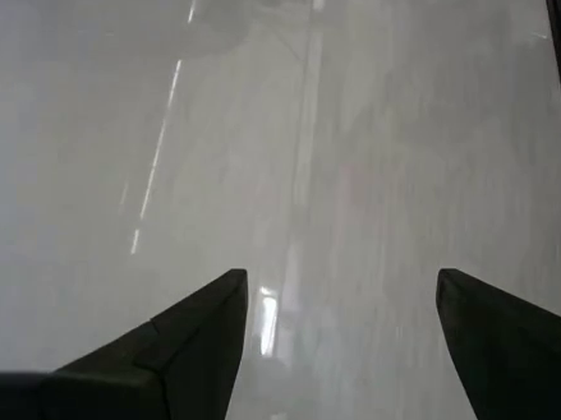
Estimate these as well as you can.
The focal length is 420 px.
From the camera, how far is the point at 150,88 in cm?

30.5 cm, roughly.

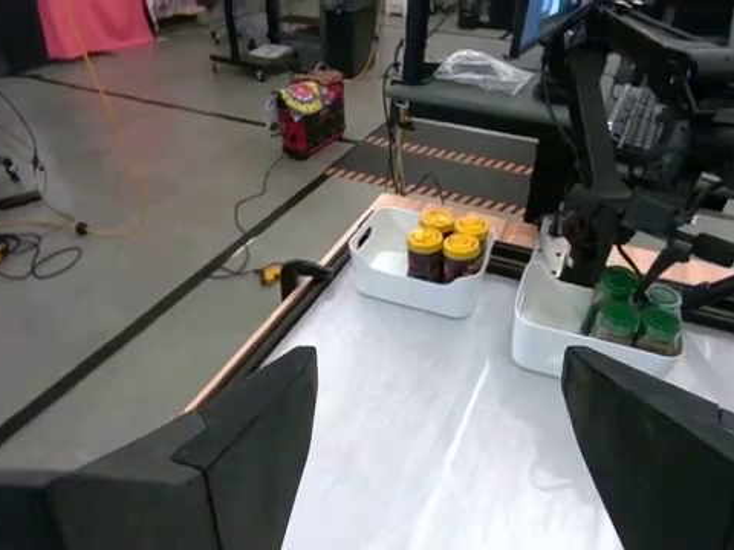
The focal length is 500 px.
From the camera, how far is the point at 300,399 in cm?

9.4 cm, roughly.

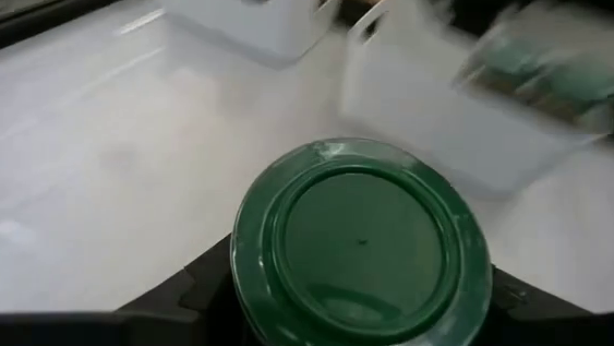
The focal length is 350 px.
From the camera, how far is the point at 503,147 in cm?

27.1 cm, roughly.

